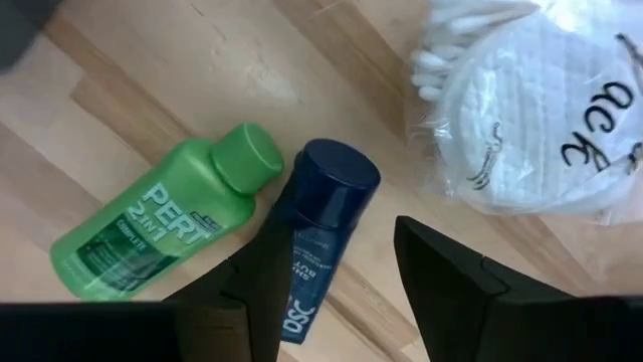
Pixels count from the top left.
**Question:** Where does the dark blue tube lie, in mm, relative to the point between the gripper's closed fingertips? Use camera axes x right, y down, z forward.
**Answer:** (-8, -16, -7)

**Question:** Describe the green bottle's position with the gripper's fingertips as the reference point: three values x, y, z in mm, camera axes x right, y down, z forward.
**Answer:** (-70, 2, 6)

